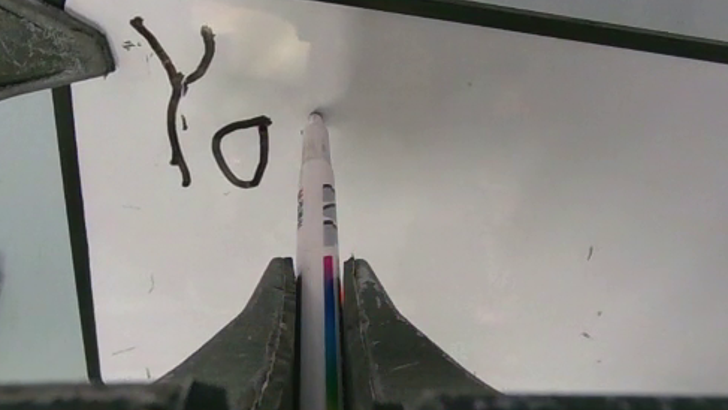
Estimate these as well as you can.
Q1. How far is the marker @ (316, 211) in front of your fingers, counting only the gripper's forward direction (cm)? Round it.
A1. Roughly 2 centimeters

